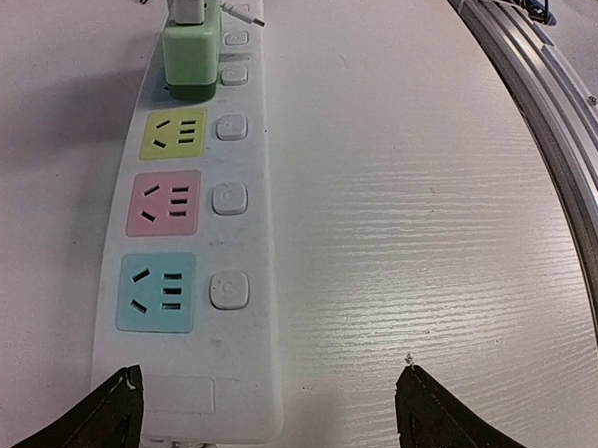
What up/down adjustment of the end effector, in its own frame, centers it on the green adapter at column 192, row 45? 9.8 cm up.
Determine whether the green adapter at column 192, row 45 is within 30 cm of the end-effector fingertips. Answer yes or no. Yes.
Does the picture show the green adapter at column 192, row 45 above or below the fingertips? Above.
